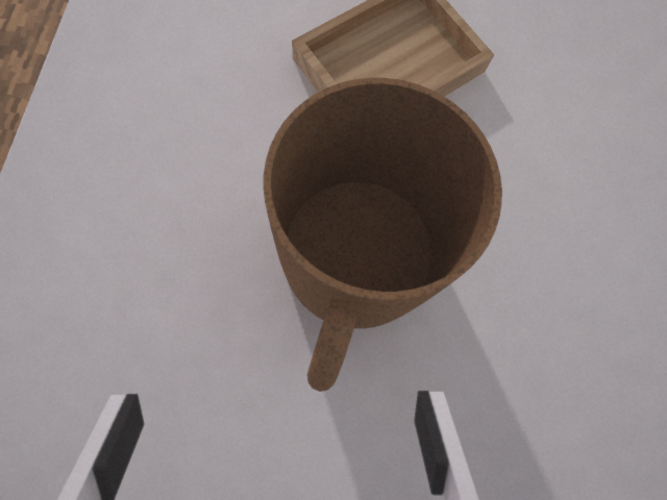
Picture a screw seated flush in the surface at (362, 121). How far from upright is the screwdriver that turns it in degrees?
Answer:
Approx. 89°.
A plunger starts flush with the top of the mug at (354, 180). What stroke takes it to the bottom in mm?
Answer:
Approx. 75 mm.
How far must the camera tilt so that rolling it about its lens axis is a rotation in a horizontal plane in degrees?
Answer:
Approx. 16°.
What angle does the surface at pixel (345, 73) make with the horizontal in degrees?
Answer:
Approx. 0°.
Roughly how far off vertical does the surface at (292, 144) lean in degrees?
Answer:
Approx. 0°.
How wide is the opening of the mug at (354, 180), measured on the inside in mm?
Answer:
Approx. 69 mm.
